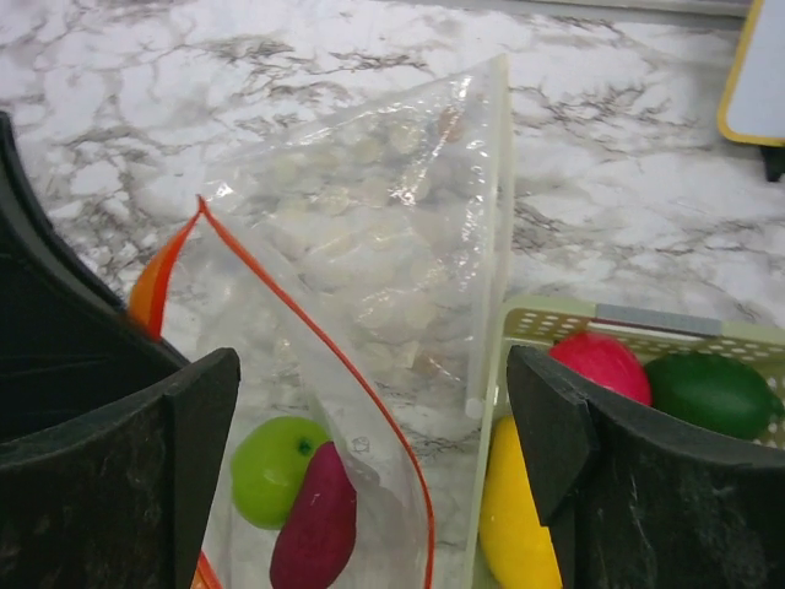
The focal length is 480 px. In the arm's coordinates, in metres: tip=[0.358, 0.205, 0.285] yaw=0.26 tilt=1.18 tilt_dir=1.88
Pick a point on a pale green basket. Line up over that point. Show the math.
Pale green basket: pixel (537, 322)
Going straight down, the gripper lands at: (424, 411)
Error right in the image: about 0.088 m
Error up in the image: about 0.058 m
Image right, in the arm's axes = (cos(yaw), sin(yaw)) = (cos(0.26), sin(0.26)) = (0.966, 0.257)
Image up, in the arm's axes = (-sin(yaw), cos(yaw)) = (-0.257, 0.966)
Move = error right * image right + error up * image up = 0.088 * (0.966, 0.257) + 0.058 * (-0.257, 0.966) = (0.070, 0.079) m
New position = tip + move = (0.358, 0.205) + (0.070, 0.079) = (0.428, 0.284) m
Distance to move = sqrt(0.070^2 + 0.079^2) = 0.106 m
Already lined up (within 0.02 m)? 0.106 >= 0.02, so no
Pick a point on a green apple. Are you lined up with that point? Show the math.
Green apple: pixel (271, 460)
Going straight down, the gripper lands at: (424, 411)
Error right in the image: about -0.104 m
Error up in the image: about -0.036 m
Image right, in the arm's axes = (cos(yaw), sin(yaw)) = (cos(0.26), sin(0.26)) = (0.966, 0.257)
Image up, in the arm's axes = (-sin(yaw), cos(yaw)) = (-0.257, 0.966)
Move = error right * image right + error up * image up = -0.104 * (0.966, 0.257) + (-0.036) * (-0.257, 0.966) = (-0.091, -0.062) m
New position = tip + move = (0.358, 0.205) + (-0.091, -0.062) = (0.267, 0.143) m
Distance to move = sqrt((-0.091)^2 + (-0.062)^2) = 0.110 m
Lined up (within 0.02 m)? 0.110 >= 0.02, so no
